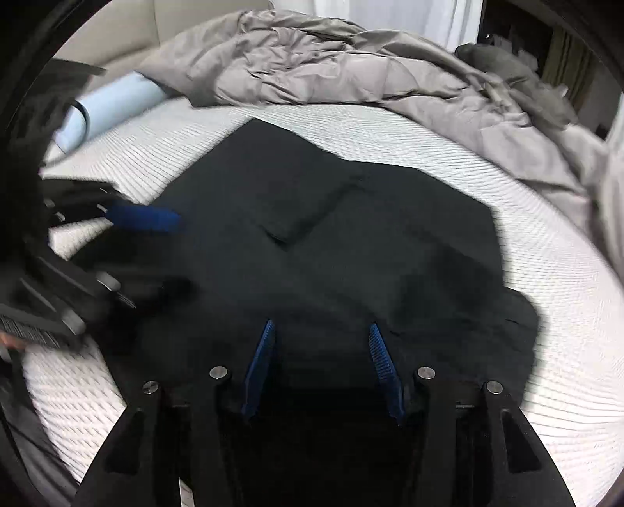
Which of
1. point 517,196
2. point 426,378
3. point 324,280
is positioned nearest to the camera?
point 426,378

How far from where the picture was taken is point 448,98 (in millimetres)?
409

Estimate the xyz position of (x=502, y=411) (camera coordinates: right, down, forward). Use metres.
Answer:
(0.057, 0.045, 0.049)

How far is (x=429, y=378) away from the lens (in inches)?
2.79

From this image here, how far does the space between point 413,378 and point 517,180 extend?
0.510 meters

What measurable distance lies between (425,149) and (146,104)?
863 mm

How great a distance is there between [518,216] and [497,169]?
0.155m

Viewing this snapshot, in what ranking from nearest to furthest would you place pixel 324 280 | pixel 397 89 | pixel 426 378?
pixel 426 378
pixel 324 280
pixel 397 89

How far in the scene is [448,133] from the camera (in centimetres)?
39.8

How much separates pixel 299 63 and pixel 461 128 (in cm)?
46.1

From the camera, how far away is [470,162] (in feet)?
1.172

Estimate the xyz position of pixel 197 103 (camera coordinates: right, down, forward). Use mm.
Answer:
(-334, -445, 472)

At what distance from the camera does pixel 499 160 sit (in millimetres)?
351

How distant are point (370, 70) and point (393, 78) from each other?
0.197ft

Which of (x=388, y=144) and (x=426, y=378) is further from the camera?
(x=388, y=144)

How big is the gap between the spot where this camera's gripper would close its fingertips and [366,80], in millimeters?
575

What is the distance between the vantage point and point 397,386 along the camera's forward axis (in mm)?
73

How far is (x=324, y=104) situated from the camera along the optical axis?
0.467 m

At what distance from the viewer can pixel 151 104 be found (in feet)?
1.723

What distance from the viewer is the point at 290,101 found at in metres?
0.451

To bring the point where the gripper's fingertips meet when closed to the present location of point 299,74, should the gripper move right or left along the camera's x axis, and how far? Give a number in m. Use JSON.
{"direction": "left", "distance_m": 0.056}

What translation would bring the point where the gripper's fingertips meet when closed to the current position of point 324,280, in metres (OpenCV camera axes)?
(0.001, -0.028, 0.029)

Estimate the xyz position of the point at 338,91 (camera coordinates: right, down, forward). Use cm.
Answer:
(4.0, -40.9, 44.8)

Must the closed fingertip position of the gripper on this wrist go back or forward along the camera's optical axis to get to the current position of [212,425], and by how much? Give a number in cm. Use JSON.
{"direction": "back", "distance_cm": 7.9}

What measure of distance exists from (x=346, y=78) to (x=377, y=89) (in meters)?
0.079

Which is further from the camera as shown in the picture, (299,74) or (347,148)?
(299,74)

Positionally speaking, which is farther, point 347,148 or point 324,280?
point 347,148
